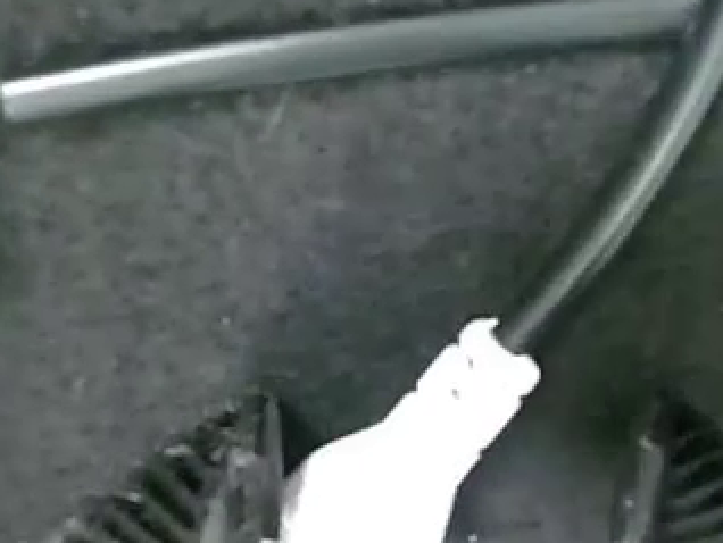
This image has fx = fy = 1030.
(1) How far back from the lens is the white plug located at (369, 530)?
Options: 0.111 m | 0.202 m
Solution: 0.111 m
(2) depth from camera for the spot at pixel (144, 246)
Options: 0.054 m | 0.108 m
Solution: 0.108 m
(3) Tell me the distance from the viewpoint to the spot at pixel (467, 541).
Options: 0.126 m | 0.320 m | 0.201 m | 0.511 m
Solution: 0.126 m
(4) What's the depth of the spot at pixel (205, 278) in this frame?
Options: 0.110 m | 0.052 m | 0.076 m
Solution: 0.110 m
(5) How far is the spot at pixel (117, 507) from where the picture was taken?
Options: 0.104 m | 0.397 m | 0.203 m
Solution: 0.104 m
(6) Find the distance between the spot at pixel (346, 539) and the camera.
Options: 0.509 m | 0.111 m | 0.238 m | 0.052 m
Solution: 0.111 m
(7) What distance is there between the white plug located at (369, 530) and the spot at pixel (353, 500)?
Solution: 0.004 m.
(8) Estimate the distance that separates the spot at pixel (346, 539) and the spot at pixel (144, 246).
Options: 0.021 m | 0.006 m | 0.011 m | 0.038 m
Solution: 0.038 m
